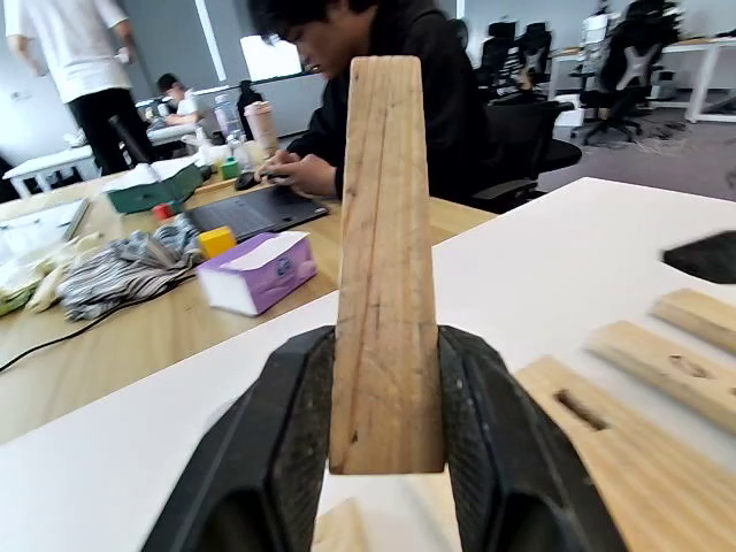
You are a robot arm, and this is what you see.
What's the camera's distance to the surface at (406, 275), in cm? 10.0
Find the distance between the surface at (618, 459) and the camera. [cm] 20.2
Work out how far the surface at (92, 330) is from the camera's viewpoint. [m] 0.490
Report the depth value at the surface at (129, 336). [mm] 464
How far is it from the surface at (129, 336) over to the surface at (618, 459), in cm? 54.0
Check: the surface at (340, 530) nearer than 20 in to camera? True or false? True.
